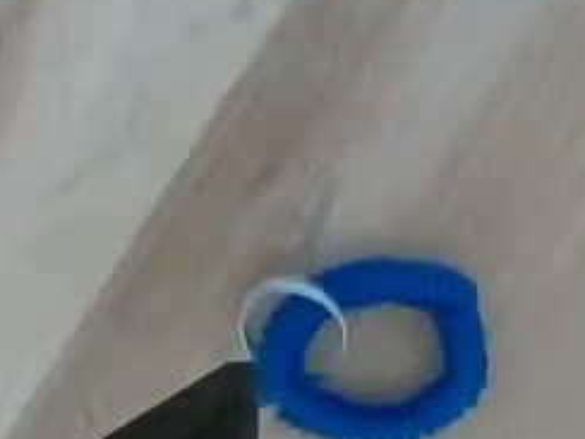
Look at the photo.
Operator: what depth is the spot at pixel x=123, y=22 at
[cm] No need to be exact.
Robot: 17
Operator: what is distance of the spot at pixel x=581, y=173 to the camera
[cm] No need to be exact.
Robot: 17
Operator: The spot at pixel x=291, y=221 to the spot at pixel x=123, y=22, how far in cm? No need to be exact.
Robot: 5
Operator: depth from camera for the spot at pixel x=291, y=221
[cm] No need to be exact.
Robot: 17
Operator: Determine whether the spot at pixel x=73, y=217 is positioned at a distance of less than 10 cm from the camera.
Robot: no
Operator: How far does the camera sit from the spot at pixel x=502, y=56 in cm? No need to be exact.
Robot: 17
